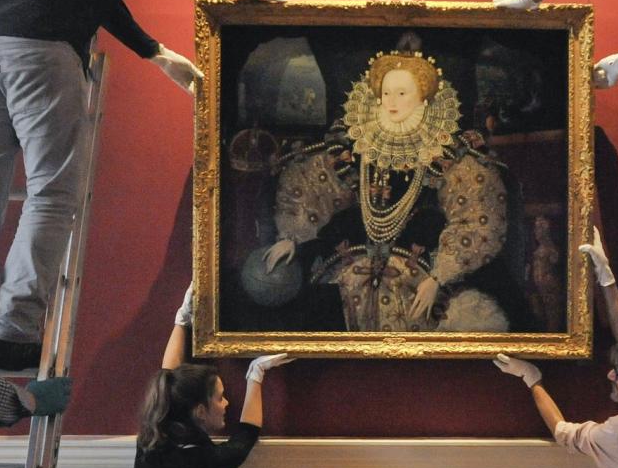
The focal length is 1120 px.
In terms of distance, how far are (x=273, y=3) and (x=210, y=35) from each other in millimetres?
257

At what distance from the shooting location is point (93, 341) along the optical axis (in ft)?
12.0

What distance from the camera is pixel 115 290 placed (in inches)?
145

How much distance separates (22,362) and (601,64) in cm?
194

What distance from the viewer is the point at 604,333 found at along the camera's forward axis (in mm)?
3599

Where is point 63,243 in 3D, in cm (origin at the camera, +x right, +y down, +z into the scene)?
(-60, 3, 278)

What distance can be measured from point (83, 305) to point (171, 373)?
22.7 inches

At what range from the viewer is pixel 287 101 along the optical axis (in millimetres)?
3651

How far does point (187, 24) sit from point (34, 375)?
141 centimetres

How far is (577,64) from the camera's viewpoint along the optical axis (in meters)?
3.58

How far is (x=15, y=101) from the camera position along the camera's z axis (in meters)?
2.79

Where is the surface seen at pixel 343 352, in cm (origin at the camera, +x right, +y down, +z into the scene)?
(11, 38, 354)

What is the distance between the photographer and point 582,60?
3.58 m

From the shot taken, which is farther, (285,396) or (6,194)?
(285,396)

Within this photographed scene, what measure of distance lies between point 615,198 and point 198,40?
144 cm

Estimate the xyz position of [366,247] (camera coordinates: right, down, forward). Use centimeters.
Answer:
(19, 4, 360)

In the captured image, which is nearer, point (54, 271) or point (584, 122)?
point (54, 271)

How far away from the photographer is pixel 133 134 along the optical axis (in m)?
3.74

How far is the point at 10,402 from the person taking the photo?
245 cm

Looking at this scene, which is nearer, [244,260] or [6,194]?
[6,194]

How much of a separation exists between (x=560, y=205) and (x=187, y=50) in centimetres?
133
